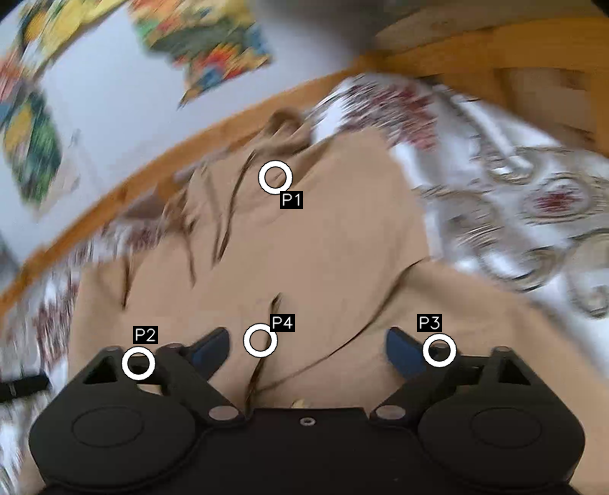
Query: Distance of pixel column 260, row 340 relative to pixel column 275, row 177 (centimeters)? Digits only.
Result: 23.1
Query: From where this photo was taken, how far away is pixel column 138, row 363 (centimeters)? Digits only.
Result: 7.8
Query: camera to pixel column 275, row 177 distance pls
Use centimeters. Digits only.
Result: 38.1
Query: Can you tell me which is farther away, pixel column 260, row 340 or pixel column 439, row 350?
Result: pixel column 260, row 340
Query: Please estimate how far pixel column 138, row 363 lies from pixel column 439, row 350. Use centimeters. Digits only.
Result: 10.2
